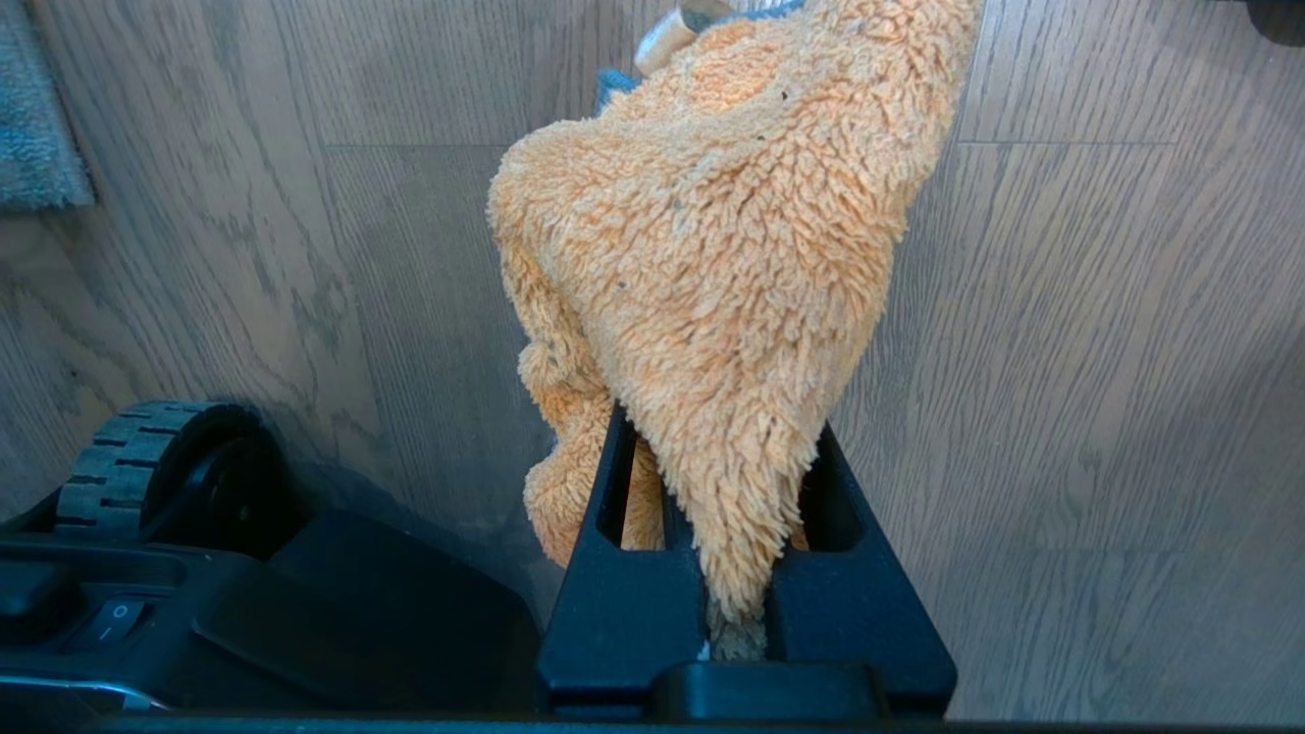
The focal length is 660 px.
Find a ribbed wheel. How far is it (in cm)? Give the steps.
Location: (151, 441)
Edges: (107, 421), (172, 491)
Size in pixels = sqrt((172 - 107)**2 + (491 - 421)**2) = 96 px
True size ~ 5.9 cm
Depth = focal length * true size / size in pixels = 660 * 5.9 / 96 = 40.6 cm
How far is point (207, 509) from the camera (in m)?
0.43
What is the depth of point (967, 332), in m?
0.44
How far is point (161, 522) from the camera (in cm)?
39.4
